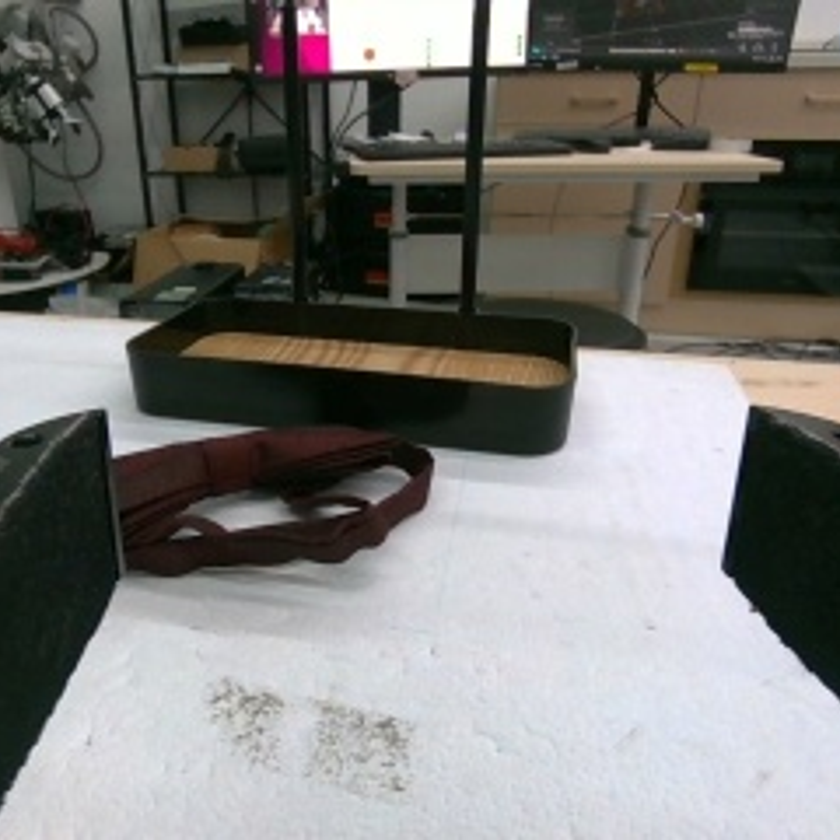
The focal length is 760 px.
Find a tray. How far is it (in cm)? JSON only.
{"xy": [355, 400], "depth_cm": 31.5}
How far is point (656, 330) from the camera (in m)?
2.57
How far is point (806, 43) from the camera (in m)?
2.29
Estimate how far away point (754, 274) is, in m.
2.47
